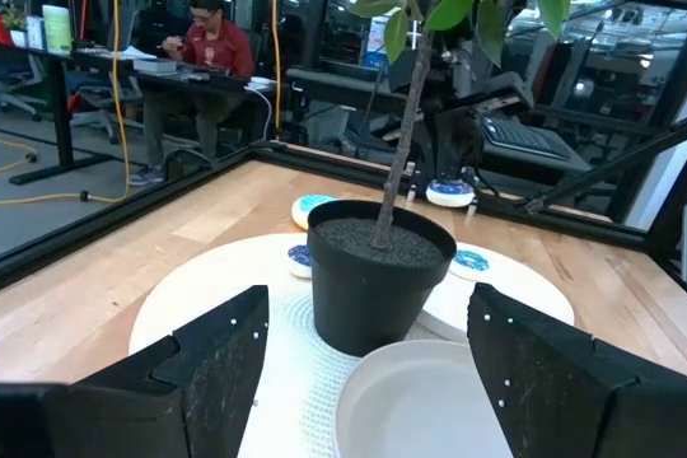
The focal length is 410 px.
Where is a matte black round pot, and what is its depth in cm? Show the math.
Pixel: (370, 293)
Opposite edges: (312, 277), (443, 277)
Size in pixels = 443 - 312 = 131 px
True size: about 10.2 cm
Distance = focal length * true size / size in pixels = 410 * 10.2 / 131 = 31.9 cm
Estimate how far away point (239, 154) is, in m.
0.760
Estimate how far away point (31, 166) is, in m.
2.628
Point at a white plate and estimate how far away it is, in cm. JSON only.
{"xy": [412, 411], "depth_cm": 29.4}
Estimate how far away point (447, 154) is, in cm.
44.8
